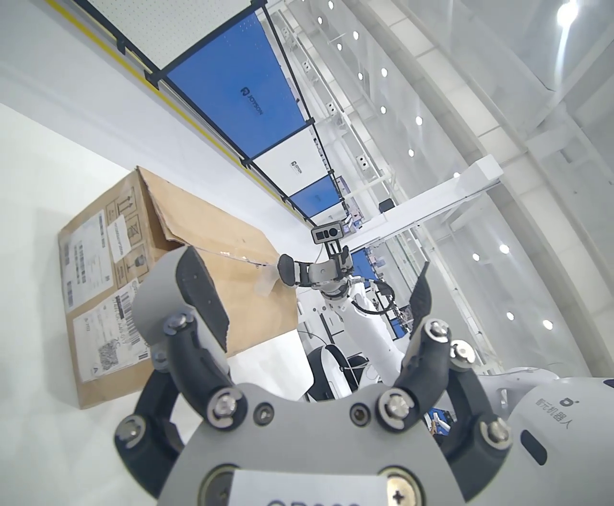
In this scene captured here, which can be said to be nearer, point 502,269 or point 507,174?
point 507,174

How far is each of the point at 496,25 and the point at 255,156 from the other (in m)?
4.360

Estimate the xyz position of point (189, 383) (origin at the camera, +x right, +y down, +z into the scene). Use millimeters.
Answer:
(-36, 38, 65)

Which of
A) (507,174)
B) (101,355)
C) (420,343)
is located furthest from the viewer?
(507,174)

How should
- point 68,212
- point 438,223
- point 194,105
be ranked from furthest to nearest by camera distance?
point 438,223, point 194,105, point 68,212

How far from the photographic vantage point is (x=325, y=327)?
126.46 inches

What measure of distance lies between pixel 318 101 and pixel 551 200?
18.124 ft

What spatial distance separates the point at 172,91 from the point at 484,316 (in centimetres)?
728.8

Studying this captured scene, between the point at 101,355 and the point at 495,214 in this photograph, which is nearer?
the point at 101,355

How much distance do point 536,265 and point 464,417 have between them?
20.137ft

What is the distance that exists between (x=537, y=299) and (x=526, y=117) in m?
3.538

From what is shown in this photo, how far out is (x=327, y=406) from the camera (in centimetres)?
6.2

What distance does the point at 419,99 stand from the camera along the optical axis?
4945mm

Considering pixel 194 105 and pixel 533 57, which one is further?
pixel 533 57

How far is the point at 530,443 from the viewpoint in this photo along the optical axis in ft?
0.970

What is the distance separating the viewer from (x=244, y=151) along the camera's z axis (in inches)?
121.28

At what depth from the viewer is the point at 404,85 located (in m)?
5.177

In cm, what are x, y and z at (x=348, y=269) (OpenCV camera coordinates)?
(6.5, 2.8, 40.9)

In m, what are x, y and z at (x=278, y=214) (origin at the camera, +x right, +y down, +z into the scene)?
(-0.571, -0.649, 3.865)

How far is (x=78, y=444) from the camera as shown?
21.9 cm

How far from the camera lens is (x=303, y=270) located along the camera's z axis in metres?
0.435

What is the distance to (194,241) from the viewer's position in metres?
0.275

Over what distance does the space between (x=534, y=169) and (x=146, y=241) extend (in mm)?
5887
